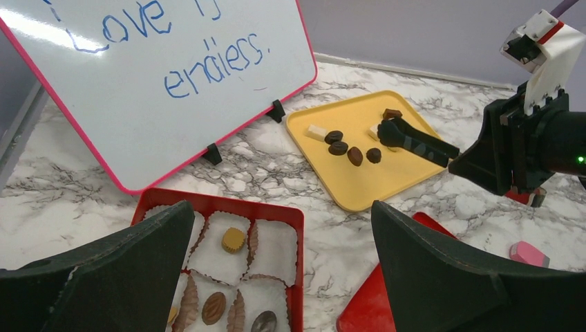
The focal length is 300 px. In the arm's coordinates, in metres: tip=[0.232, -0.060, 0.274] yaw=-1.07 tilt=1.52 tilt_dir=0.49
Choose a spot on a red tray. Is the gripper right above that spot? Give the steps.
Red tray: at (155, 196)
Where the gripper would land: (237, 313)
Offset right in the image ≈ -0.116 m
Offset up in the image ≈ 0.123 m
Image right, in the arm's axes = (cos(yaw), sin(yaw)) = (cos(-1.07), sin(-1.07)) = (0.480, -0.877)
Image up, in the arm's axes = (-sin(yaw), cos(yaw)) = (0.877, 0.480)
Move = offset right × image right + offset up × image up = -0.116 × (0.480, -0.877) + 0.123 × (0.877, 0.480) = (0.052, 0.161) m
Goal = tip + move = (0.232, -0.060) + (0.052, 0.161) = (0.284, 0.101) m
Length of the move = √(0.052² + 0.161²) = 0.169 m
Lined up (within 0.02 m)? 0.169 ≥ 0.02, so no
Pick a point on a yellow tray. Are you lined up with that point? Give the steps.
Yellow tray: at (369, 182)
Where the gripper would land: (237, 313)
Offset right in the image ≈ 0.204 m
Offset up in the image ≈ 0.219 m
Image right, in the arm's axes = (cos(yaw), sin(yaw)) = (cos(-1.07), sin(-1.07)) = (0.480, -0.877)
Image up, in the arm's axes = (-sin(yaw), cos(yaw)) = (0.877, 0.480)
Move = offset right × image right + offset up × image up = 0.204 × (0.480, -0.877) + 0.219 × (0.877, 0.480) = (0.290, -0.074) m
Goal = tip + move = (0.232, -0.060) + (0.290, -0.074) = (0.522, -0.134) m
Length of the move = √(0.290² + (-0.074)²) = 0.299 m
Lined up (within 0.02 m)? 0.299 ≥ 0.02, so no
